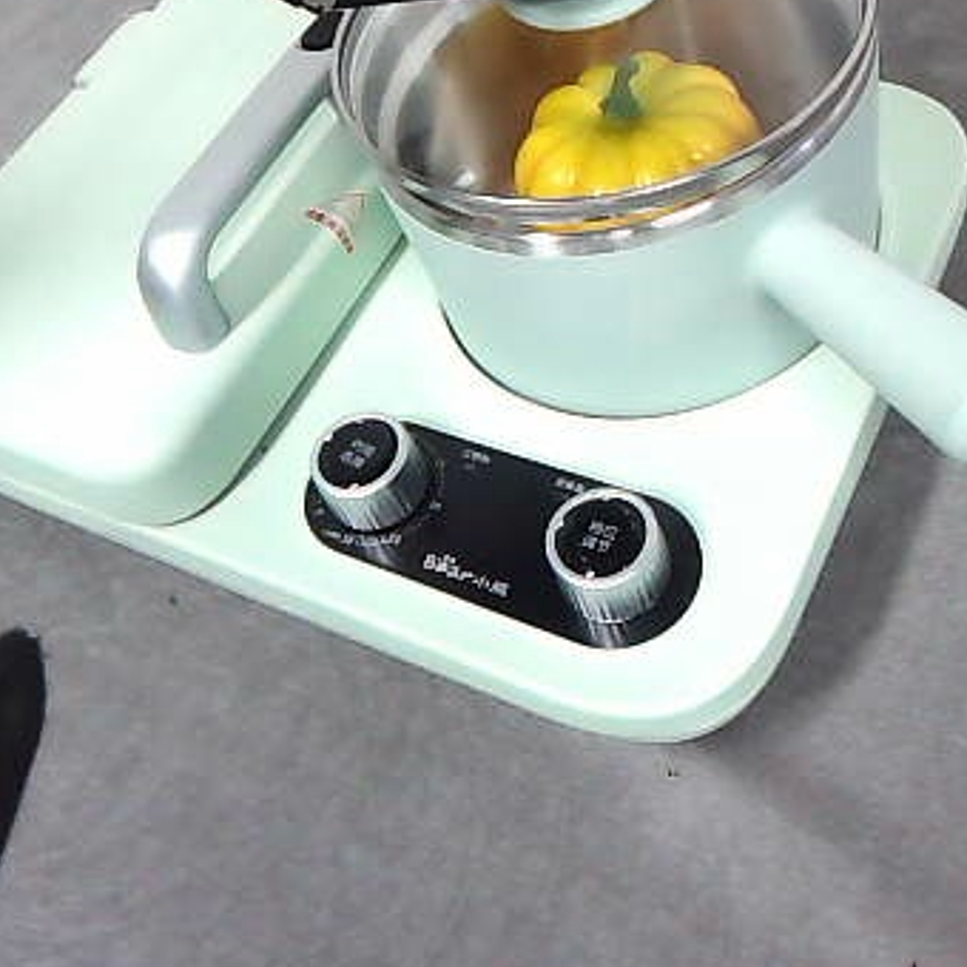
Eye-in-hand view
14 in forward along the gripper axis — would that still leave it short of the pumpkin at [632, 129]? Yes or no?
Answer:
No
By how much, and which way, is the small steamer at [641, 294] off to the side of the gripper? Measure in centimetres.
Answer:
3.5 cm to the right
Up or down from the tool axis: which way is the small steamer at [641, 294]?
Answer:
Down
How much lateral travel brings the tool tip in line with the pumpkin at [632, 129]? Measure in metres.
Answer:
0.036 m to the right
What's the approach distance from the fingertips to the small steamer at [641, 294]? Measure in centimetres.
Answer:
23.4 cm
